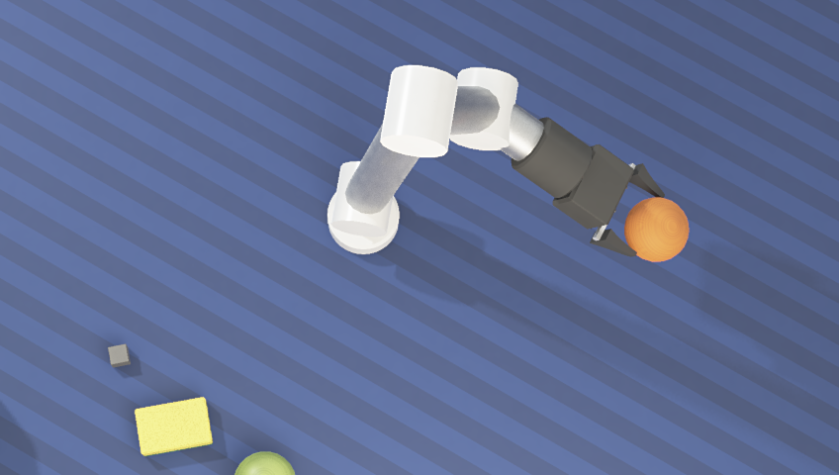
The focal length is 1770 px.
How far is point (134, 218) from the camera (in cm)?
234.8
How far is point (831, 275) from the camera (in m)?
2.365
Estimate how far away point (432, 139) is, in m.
1.847
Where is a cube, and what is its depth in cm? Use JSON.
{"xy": [119, 355], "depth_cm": 227.9}
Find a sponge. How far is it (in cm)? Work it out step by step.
Pixel: (173, 427)
Edges: (138, 433), (208, 420)
Size in pixels = √((208 - 138)² + (433 - 420)²) = 71 px
Physical size ≈ 9.0 cm
Depth = focal length · physical size / size in pixels = 1770 · 9.0 / 71 = 224.4 cm
